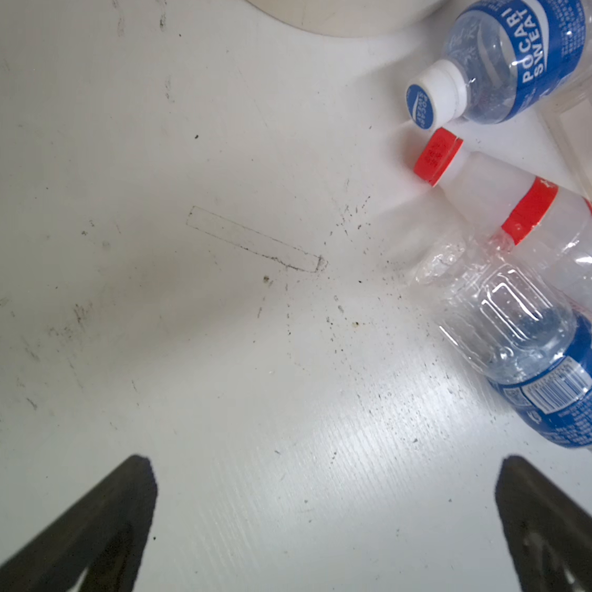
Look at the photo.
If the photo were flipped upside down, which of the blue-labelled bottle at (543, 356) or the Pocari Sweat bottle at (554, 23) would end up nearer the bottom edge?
the Pocari Sweat bottle
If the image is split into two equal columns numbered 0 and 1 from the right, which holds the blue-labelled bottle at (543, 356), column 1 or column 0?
column 0
